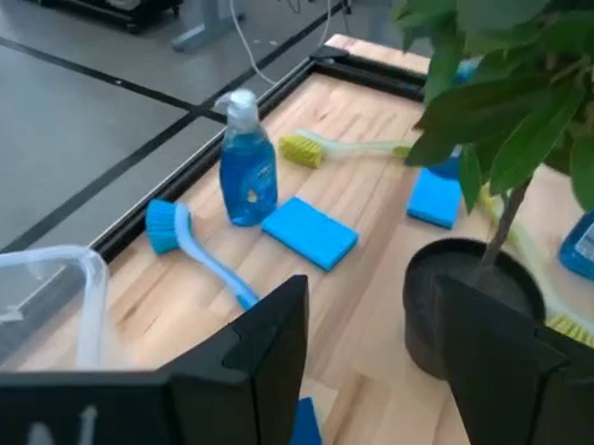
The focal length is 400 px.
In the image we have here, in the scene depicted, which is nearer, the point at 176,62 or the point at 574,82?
the point at 574,82

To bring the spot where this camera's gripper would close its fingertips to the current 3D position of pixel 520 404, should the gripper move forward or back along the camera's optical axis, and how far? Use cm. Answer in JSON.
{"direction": "back", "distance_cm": 4.7}

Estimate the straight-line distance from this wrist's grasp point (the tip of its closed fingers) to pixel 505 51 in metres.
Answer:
0.088

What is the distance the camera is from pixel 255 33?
289.1 cm

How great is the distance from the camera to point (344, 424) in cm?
35.1

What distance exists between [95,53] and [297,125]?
2.510 m

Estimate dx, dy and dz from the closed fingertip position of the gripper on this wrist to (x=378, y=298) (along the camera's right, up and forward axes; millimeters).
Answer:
(70, -64, 330)

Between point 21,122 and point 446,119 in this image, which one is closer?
point 446,119

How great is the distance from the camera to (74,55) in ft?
8.585

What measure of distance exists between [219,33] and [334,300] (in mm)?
2886

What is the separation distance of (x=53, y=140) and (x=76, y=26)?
1317 millimetres

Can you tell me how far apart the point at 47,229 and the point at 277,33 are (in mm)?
2046

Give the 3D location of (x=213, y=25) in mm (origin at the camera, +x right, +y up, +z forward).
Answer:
(-573, 1375, 2859)

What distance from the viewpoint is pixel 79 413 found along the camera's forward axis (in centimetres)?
3.7

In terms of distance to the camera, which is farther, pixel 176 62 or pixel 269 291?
pixel 176 62

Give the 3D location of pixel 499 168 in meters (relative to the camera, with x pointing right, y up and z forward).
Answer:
(0.077, 0.020, 0.145)

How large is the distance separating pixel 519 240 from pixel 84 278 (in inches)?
18.16

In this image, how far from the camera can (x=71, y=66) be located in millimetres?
2520

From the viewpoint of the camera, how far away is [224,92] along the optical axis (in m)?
2.361

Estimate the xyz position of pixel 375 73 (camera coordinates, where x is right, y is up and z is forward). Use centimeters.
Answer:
(15.3, 28.8, 76.4)

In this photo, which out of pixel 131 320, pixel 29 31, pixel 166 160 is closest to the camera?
pixel 131 320

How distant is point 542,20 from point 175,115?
88.42 inches

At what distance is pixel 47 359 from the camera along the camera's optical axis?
0.366 meters

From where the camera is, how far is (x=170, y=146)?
2004 mm

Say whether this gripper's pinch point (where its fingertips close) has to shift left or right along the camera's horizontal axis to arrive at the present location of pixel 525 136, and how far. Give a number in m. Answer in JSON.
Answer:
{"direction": "right", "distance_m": 0.062}

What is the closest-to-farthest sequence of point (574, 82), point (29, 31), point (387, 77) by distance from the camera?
point (574, 82) → point (387, 77) → point (29, 31)

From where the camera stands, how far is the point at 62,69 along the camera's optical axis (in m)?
2.493
